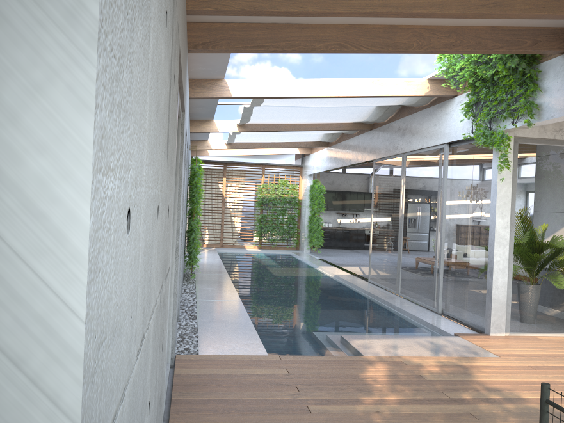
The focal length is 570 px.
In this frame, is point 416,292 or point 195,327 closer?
point 195,327

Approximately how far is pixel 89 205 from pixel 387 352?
619cm

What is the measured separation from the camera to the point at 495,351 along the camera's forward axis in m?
6.70

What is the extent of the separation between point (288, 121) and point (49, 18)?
37.7ft

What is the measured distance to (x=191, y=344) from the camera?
6388 mm

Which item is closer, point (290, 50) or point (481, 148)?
point (290, 50)

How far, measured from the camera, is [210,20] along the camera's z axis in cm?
556

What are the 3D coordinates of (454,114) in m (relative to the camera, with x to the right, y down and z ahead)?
(2.68, -1.51, 8.85)

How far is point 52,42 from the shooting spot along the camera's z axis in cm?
59

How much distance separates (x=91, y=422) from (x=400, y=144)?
10.9 m

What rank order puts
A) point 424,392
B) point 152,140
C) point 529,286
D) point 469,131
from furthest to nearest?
point 469,131, point 529,286, point 424,392, point 152,140

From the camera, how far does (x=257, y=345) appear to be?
650cm

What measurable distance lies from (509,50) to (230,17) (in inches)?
118

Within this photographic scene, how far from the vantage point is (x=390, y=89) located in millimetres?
8641

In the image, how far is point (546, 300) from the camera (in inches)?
305

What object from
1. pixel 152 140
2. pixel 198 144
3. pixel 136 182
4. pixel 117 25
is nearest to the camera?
pixel 117 25

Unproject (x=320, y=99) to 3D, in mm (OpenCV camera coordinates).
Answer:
(636, -1856, 9399)

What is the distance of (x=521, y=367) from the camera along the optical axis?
608 centimetres

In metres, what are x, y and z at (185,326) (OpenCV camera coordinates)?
(-1.23, 1.47, 7.28)

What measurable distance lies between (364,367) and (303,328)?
7.13 ft

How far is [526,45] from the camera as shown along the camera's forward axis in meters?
6.14

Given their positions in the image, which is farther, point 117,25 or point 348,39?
point 348,39

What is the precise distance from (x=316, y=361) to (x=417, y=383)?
108 cm
